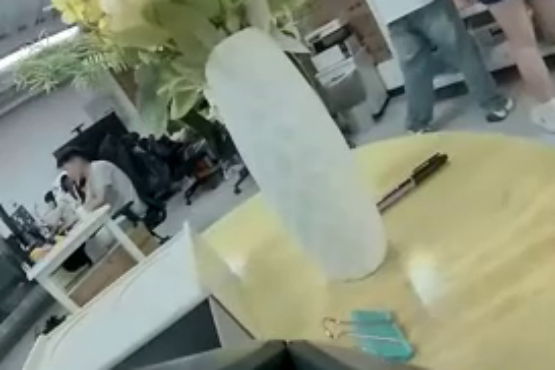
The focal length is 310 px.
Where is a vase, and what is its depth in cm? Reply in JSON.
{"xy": [295, 167], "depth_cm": 19.8}
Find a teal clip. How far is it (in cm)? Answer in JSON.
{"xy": [381, 332], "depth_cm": 18.7}
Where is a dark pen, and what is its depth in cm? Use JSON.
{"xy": [413, 179], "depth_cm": 30.5}
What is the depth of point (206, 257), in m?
0.28
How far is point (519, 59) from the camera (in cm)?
117.9
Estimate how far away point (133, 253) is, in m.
1.78
